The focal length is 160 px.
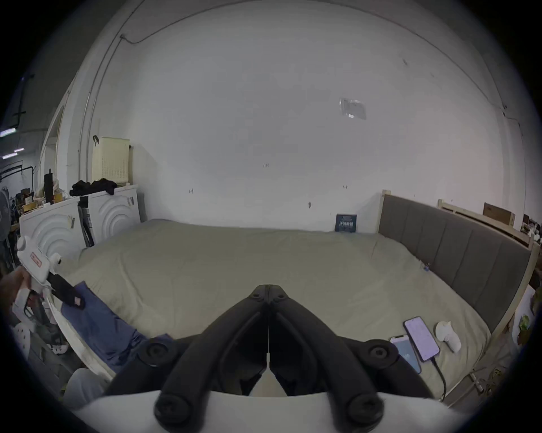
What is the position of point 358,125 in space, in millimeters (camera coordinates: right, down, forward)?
(679, -717, 1001)

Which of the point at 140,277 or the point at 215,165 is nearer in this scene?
the point at 140,277

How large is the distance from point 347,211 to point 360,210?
11.3 cm

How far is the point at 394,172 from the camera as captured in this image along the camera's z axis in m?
1.054

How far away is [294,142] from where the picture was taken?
1092mm

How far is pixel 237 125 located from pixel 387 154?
1228 millimetres

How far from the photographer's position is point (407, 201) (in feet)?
2.482

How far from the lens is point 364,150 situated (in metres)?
1.046

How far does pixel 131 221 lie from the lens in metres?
1.115

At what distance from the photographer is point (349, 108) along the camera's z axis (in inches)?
38.30

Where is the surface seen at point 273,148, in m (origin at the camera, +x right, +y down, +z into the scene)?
(0.018, -0.504, 1.118)

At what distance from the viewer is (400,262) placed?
0.602m

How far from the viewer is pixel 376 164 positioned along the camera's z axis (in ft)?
3.480

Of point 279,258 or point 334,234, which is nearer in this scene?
point 279,258

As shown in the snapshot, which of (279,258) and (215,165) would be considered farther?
(215,165)

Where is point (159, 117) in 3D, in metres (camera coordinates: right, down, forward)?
(-1.073, -0.959, 1.103)

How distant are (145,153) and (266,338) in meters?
1.823

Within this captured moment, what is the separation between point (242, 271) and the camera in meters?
0.632

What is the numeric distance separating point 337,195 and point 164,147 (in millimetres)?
1555

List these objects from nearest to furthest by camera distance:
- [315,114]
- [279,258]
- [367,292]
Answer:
1. [367,292]
2. [279,258]
3. [315,114]

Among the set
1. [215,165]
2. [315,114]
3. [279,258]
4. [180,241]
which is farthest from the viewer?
[215,165]

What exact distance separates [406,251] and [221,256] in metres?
0.998

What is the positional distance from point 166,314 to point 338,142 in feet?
4.520
